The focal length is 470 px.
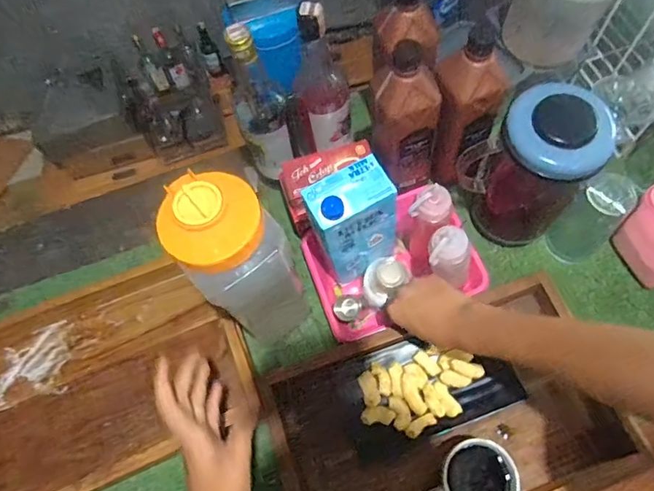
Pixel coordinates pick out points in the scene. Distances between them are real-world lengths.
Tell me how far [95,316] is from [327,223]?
1.289 ft

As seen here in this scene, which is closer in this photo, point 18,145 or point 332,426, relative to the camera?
point 332,426

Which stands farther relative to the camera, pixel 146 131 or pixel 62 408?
pixel 146 131

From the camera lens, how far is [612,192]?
1.898 ft

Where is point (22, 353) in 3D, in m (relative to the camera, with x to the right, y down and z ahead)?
(-0.417, 0.149, 0.676)

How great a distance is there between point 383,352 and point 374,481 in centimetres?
15.6

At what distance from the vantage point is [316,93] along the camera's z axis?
612mm

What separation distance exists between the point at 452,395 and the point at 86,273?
0.563 metres

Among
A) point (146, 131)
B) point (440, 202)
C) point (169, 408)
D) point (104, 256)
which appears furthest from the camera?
point (146, 131)

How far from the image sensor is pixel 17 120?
1980 mm

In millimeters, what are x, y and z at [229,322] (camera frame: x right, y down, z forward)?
(-127, 102, 630)

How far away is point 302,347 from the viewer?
0.666m

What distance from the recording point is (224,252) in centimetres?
42.8

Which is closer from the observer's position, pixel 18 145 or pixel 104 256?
pixel 104 256

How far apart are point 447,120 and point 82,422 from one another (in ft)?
1.982

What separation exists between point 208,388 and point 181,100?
4.814 feet

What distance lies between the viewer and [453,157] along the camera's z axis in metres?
0.618

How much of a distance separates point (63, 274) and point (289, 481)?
46.8 cm

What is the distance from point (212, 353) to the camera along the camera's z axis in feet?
2.153

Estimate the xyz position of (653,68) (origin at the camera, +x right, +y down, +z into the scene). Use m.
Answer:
(0.471, -0.255, 0.655)

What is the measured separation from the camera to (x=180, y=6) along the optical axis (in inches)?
67.04

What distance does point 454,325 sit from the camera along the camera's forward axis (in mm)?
491

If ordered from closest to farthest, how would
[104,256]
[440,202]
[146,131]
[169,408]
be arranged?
[169,408] → [440,202] → [104,256] → [146,131]
